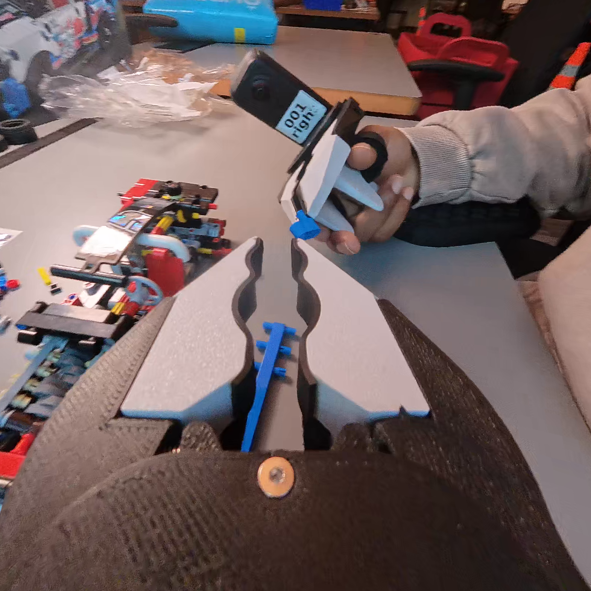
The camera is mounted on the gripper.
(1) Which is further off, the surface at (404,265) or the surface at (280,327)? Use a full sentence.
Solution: As for the surface at (404,265) and the surface at (280,327), the farther away is the surface at (404,265).
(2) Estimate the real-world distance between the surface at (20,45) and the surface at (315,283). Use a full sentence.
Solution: The straight-line distance between the surface at (20,45) and the surface at (315,283) is 0.603 m.
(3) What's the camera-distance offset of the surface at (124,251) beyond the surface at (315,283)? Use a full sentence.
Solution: With the surface at (315,283) set to zero depth, the surface at (124,251) sits at 0.062 m.
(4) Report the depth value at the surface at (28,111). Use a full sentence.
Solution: Measured from the camera, the surface at (28,111) is 0.422 m away.
